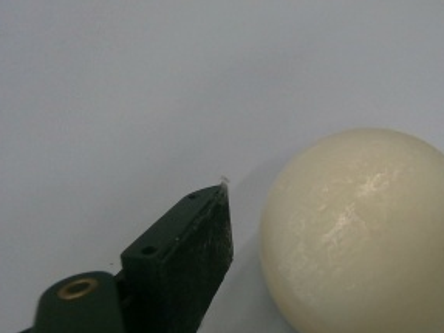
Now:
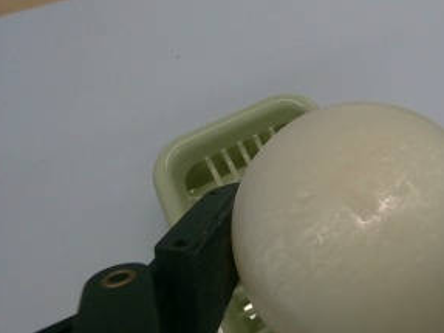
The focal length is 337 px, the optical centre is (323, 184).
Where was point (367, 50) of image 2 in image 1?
out of view
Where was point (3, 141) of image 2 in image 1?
out of view
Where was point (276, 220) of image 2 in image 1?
moved
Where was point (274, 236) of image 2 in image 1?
moved
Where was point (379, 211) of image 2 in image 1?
moved
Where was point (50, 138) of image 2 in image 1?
out of view
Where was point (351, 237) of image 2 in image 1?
moved
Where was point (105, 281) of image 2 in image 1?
on the gripper
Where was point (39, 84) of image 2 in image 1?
out of view
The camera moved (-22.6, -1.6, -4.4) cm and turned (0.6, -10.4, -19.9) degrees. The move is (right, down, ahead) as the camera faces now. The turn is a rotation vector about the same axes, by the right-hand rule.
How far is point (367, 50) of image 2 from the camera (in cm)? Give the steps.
Match in image 1: out of view, so can't triangulate
Estimated depth ≈ 22.5 cm
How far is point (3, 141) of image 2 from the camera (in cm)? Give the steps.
Match in image 1: out of view, so can't triangulate
Estimated depth ≈ 19.4 cm
